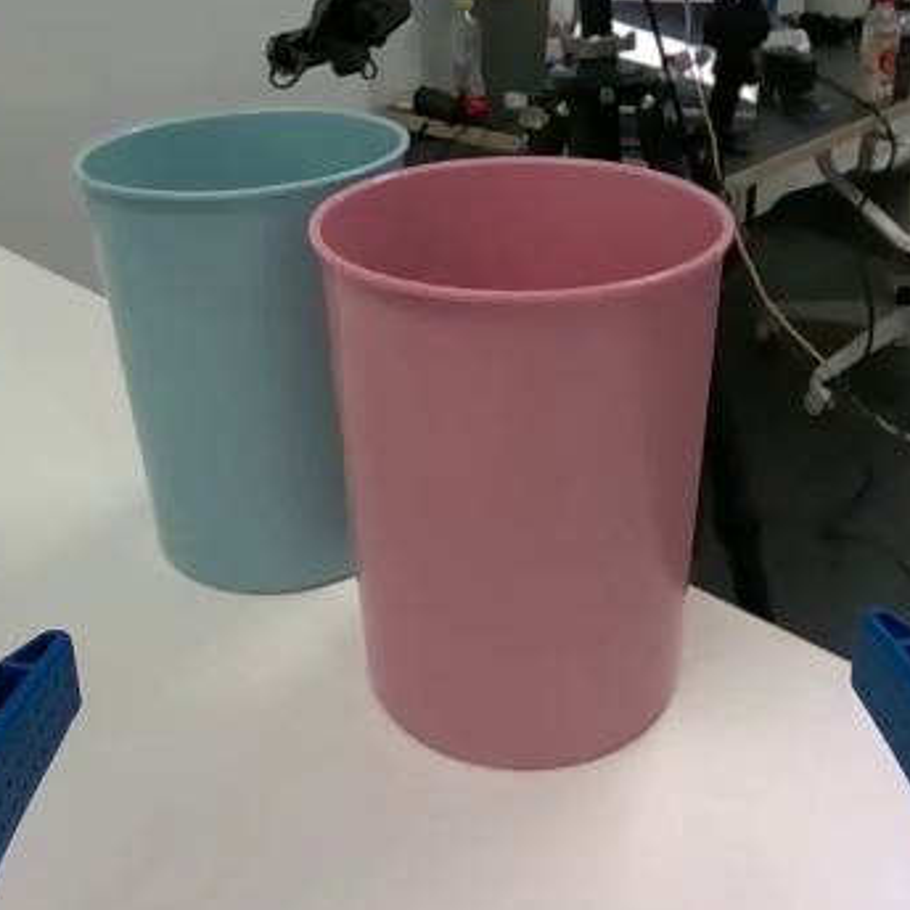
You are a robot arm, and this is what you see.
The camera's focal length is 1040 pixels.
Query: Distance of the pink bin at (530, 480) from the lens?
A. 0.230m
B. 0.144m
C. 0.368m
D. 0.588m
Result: C. 0.368m
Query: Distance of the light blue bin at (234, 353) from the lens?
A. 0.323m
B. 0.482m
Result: B. 0.482m
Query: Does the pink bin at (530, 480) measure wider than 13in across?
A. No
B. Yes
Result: A. No
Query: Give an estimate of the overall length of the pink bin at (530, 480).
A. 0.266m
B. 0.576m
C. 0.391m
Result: A. 0.266m
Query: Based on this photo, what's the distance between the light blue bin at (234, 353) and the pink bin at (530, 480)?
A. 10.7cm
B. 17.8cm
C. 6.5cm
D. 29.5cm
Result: B. 17.8cm
